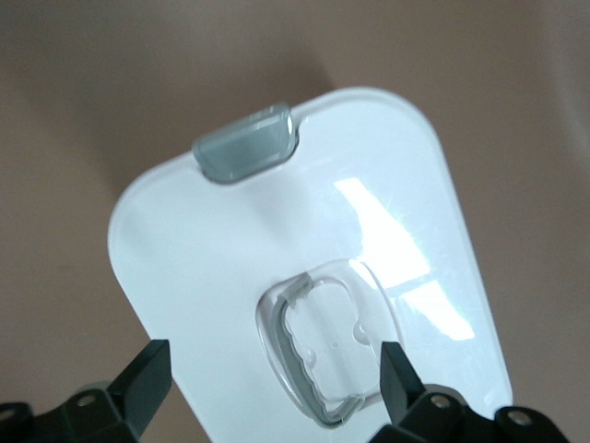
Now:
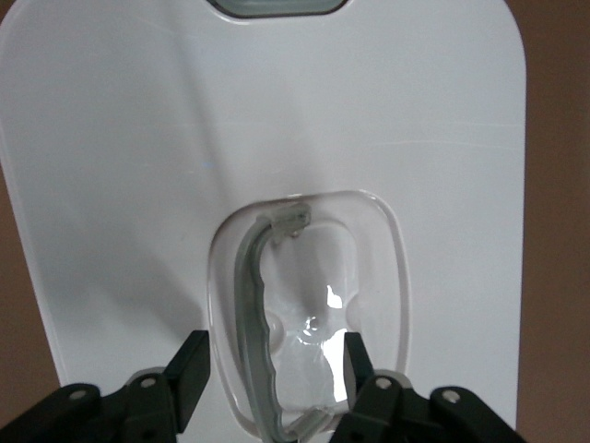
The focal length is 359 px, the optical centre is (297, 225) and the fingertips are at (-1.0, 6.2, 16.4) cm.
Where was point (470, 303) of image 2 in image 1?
[441, 302]
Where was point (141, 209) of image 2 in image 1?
[208, 308]
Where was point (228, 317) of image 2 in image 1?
[279, 355]
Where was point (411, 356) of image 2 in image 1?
[407, 345]
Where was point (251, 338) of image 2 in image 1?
[291, 366]
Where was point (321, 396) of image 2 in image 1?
[352, 387]
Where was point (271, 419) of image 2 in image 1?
[319, 410]
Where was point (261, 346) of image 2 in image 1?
[299, 369]
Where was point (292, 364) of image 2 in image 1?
[326, 372]
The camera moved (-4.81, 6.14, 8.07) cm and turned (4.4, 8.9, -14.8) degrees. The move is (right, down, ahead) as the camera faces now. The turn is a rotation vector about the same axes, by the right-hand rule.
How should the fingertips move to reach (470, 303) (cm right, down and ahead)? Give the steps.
Match in image 1: (441, 302)
Lens distortion: small
Corrected for the turn = (441, 302) rotated by (-4.4, -8.9, 14.8) degrees = (356, 354)
Disparity in x = 356 − 470 = -114 px
Pixels from centre = 356 − 297 = 59 px
Depth = (focal length × move right − pixels from centre × move ahead) / disparity = (359 × (-4.81) − 59 × 8.07) / (-114) = (-1726.79 − 476.13) / (-114) = -2202.92 / (-114) = 19.3 cm
Right of the camera = (x − centre x) × depth / focal length = (470 − 297) × 19.3 / 359 = 9.3 cm
Down from the camera = (y − centre y) × depth / focal length = (303 − 225) × 19.3 / 359 = 4.2 cm
Offset = (right, down, depth) − fingertips = (9.3, 4.2, 19.3) − (-1.0, 6.2, 16.4) = (10.3, -2.0, 2.9) cm
Between the fingers? no
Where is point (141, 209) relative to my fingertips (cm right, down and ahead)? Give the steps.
Match in image 1: (208, 308)
Lens distortion: small
Corrected for the turn = (208, 308) rotated by (-4.4, -8.9, 14.8) degrees = (120, 308)
Disparity in y = 308 − 209 = 99 px
Pixels from centre = 308 − 225 = 83 px
Depth = (focal length × move down − pixels from centre × move ahead) / disparity = (359 × 6.14 − 83 × 8.07) / 99 = (2204.26 − 669.81) / 99 = 1534.45 / 99 = 15.5 cm
Right of the camera = (x − centre x) × depth / focal length = (141 − 297) × 15.5 / 359 = -6.7 cm
Down from the camera = (y − centre y) × depth / focal length = (209 − 225) × 15.5 / 359 = -0.7 cm
Offset = (right, down, depth) − fingertips = (-6.7, -0.7, 15.5) − (-1.0, 6.2, 16.4) = (-5.7, -6.9, -0.9) cm
Between the fingers? no
